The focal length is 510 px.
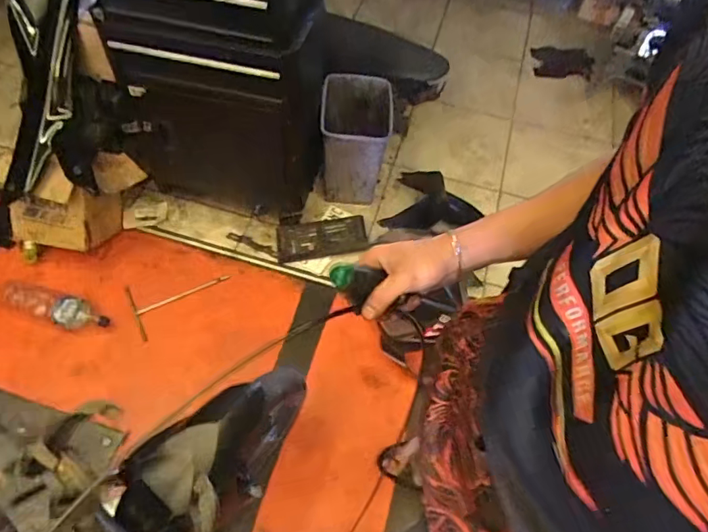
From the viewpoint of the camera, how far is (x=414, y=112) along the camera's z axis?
206.6 centimetres

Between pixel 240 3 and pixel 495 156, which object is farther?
pixel 495 156

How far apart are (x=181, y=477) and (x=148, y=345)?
2.435 feet

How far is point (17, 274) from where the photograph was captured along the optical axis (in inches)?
61.63

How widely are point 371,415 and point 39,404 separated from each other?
962mm

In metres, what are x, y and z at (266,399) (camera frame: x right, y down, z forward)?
(-0.172, 0.263, 1.001)

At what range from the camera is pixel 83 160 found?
1.527 m

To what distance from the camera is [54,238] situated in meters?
1.558

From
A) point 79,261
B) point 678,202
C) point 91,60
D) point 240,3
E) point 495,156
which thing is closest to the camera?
point 678,202

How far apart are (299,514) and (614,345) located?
1225 millimetres

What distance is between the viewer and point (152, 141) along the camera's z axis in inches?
61.94

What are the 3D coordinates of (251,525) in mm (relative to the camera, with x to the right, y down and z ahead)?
(-255, 640, 1258)

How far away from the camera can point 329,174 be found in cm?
170.6

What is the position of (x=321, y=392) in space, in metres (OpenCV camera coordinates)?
(-0.094, 0.365, 1.464)

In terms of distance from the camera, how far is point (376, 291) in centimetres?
53.5

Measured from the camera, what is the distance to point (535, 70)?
7.926 ft

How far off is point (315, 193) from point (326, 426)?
2.612ft

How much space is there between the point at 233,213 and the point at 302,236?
265 millimetres

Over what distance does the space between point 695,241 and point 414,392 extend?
1326 millimetres

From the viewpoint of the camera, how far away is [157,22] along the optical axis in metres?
1.184

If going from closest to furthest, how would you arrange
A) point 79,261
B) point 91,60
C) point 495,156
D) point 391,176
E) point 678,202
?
point 678,202
point 91,60
point 79,261
point 391,176
point 495,156

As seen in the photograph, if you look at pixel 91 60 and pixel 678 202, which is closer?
pixel 678 202

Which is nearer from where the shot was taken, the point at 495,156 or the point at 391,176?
the point at 391,176
